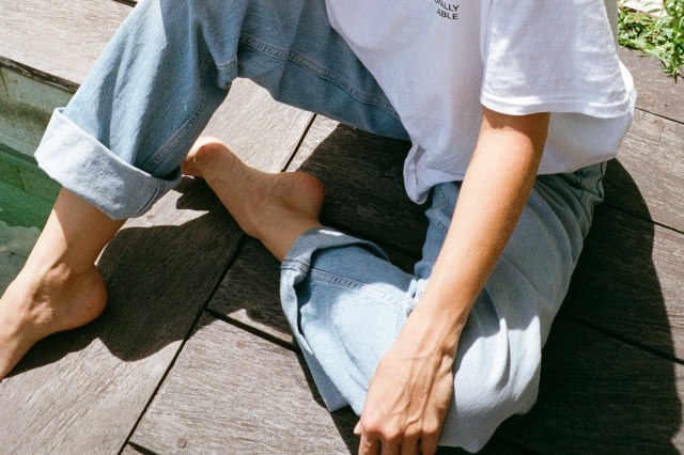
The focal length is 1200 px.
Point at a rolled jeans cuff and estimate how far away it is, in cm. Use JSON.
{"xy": [97, 171], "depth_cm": 177.7}
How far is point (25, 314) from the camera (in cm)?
187.3
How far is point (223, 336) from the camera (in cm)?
193.5
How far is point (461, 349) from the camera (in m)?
1.70
